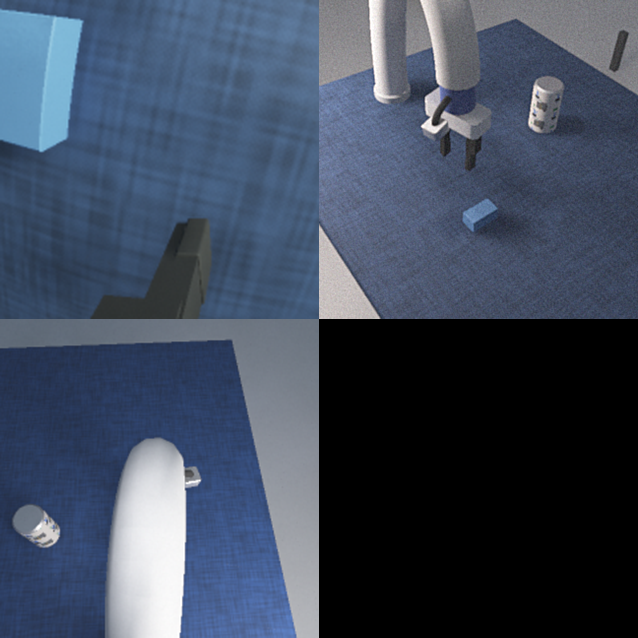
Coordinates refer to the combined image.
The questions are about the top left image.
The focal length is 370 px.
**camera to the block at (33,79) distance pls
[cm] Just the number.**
15.6

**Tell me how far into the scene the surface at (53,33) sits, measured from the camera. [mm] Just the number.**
149

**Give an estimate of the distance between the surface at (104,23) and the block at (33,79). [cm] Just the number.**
4.5

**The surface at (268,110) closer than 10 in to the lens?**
Yes.

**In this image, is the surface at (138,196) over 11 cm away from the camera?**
Yes.

